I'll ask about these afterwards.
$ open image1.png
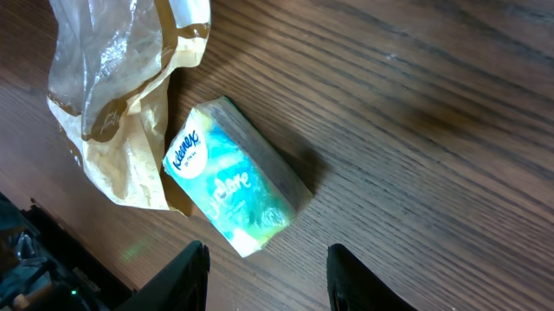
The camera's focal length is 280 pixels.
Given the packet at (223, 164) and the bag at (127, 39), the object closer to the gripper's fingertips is the packet.
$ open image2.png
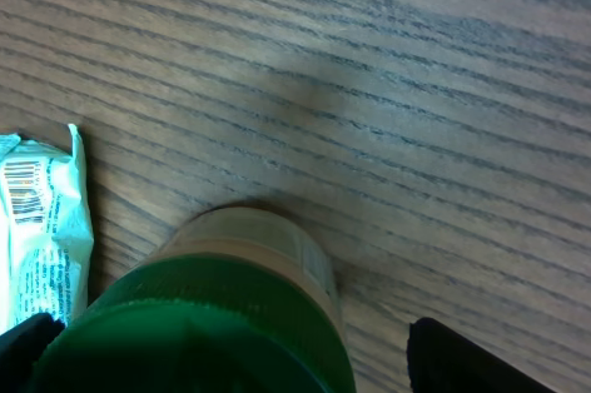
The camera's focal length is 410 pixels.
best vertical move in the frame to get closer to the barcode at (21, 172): up
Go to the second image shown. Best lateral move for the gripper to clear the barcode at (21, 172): right.
